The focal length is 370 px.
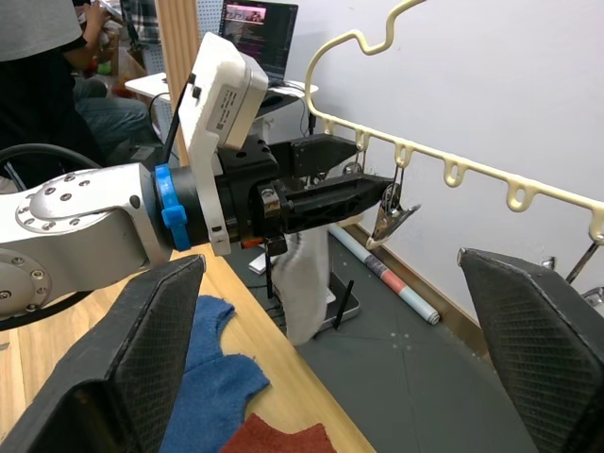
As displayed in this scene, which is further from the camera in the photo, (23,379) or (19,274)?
(23,379)

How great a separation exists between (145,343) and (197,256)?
3.6 centimetres

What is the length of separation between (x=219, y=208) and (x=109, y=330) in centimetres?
13.6

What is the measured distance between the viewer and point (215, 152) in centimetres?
19.0

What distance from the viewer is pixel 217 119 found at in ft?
0.577

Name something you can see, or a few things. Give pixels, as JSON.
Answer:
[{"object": "pale sock", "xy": [307, 284]}]

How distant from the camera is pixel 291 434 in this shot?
0.304 metres

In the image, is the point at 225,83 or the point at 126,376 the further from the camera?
the point at 225,83

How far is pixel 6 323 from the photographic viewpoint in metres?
0.191

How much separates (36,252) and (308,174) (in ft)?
0.541

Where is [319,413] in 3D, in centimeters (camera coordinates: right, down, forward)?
(1.5, 16.6, 32.3)

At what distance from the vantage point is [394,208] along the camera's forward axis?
9.07 inches

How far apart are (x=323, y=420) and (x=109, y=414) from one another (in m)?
0.297

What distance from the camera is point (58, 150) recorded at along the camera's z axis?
217 mm

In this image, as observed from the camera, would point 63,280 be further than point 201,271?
Yes

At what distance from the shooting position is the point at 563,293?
0.071 metres

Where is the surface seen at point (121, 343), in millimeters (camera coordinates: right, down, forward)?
(-31, 20, 63)

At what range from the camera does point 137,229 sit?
192 mm
